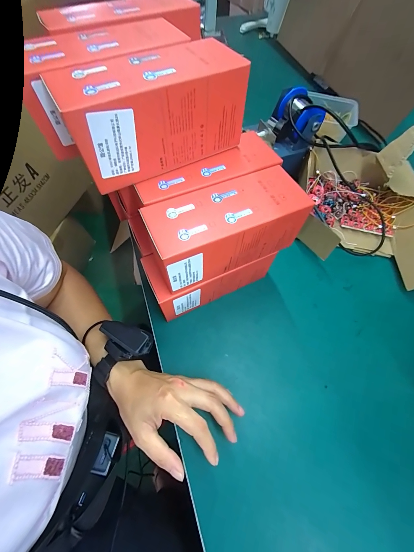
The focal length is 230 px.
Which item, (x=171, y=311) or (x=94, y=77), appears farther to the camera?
(x=171, y=311)

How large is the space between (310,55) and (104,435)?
1631 mm

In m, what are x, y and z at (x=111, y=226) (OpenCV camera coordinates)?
(-0.611, -0.320, 1.469)

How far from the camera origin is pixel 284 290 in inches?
15.68

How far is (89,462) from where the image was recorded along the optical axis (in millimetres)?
336

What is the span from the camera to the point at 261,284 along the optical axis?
40.0 centimetres

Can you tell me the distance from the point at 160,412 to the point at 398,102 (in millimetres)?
1687

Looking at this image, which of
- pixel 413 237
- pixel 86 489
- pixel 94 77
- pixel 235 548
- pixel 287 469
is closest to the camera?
pixel 94 77

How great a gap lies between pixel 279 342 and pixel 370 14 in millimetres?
1111

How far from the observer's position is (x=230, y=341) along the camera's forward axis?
0.36 m

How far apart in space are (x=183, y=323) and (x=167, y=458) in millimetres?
169

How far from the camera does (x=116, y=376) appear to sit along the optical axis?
296 mm

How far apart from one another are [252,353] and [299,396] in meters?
0.09

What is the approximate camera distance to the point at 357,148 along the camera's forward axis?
0.45m

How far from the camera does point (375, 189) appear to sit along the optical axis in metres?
0.48

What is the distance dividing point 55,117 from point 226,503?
18.72 inches

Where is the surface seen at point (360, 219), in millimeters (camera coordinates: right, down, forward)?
(298, -110, 446)

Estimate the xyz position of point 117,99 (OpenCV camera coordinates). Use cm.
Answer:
(-7.6, -15.0, 19.4)

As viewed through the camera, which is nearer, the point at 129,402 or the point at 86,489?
the point at 129,402

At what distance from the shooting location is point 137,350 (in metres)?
0.29

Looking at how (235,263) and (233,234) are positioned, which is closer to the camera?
(233,234)

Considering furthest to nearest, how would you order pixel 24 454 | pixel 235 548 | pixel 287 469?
pixel 287 469 → pixel 235 548 → pixel 24 454

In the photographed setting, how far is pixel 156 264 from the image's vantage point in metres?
0.32
